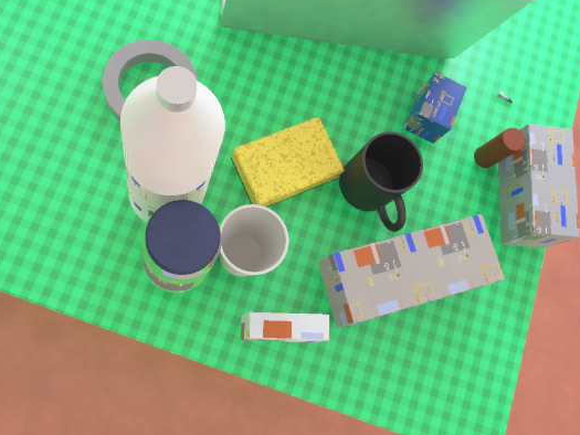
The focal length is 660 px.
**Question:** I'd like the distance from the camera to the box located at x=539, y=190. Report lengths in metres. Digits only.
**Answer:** 0.790

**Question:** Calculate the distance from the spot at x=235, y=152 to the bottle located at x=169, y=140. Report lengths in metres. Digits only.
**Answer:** 0.252

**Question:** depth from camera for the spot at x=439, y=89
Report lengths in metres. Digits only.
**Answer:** 0.818

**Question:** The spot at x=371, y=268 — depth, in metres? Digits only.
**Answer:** 0.735

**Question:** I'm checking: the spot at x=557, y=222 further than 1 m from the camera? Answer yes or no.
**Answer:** No.

